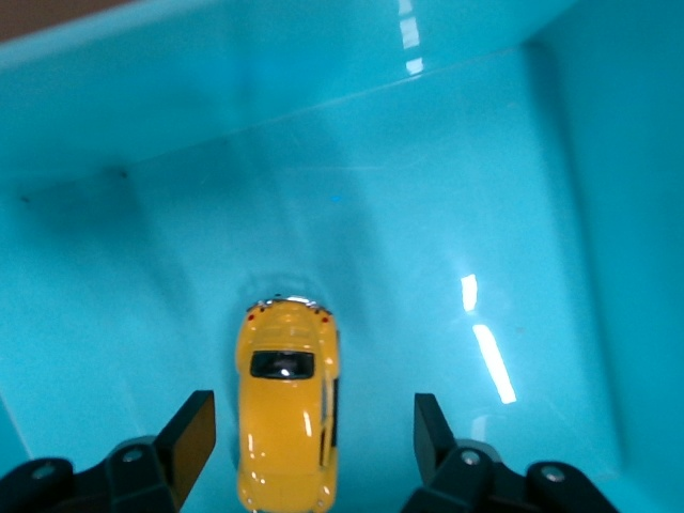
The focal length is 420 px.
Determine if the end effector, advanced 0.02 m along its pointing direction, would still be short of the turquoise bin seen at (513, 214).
Yes

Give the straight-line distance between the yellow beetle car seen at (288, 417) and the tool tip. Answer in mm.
25 mm from the fingertips.

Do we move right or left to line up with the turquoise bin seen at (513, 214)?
That's right.

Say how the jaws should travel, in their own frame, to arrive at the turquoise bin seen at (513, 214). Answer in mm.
It's 90 mm right, 76 mm up and 37 mm forward.

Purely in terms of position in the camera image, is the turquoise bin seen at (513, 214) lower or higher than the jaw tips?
In the camera image, the turquoise bin seen at (513, 214) appears higher than the jaw tips.

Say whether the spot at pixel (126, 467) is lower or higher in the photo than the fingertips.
In the photo, the spot at pixel (126, 467) appears lower than the fingertips.

